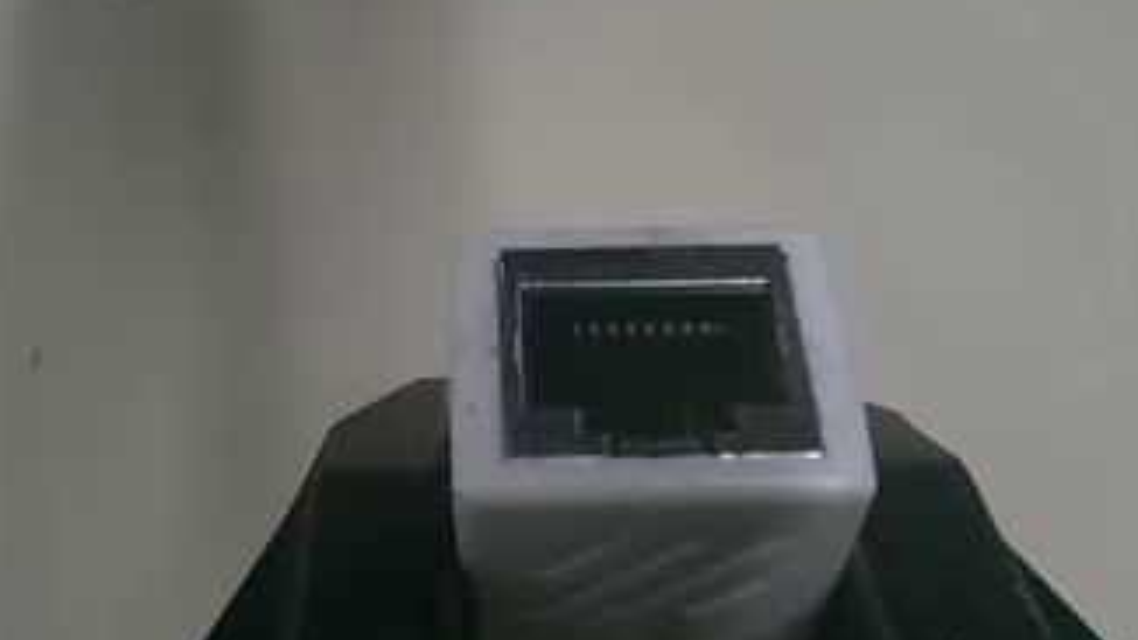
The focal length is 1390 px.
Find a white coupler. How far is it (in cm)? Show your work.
Pixel: (656, 470)
Edges: (453, 501), (870, 501)
Apparent size = 870 - 453 = 417 px
Physical size ≈ 2.1 cm
Depth = focal length × physical size / apparent size = 1390 × 2.1 / 417 = 7.0 cm
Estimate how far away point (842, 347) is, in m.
0.074
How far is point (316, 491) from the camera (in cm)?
7.6
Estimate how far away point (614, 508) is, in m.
0.068
